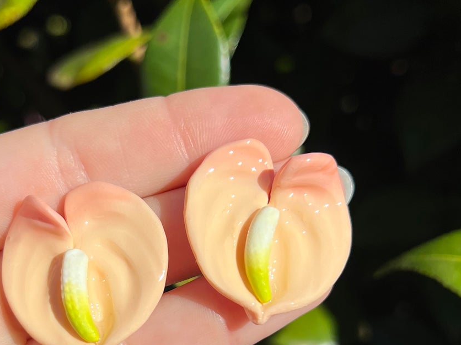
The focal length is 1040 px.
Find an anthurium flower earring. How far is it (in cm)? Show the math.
Position in the image: (267, 228)
Opposite edges: (214, 151), (319, 297)
Size in pixels = sqrt((319 - 214)^2 + (297 - 151)^2) = 180 px
Real size: about 3.4 cm
Distance from the camera = focal length * real size / size in pixels = 1040 * 3.4 / 180 = 19.6 cm
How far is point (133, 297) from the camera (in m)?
0.199
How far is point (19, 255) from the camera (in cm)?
19.8
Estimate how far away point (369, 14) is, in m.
0.207
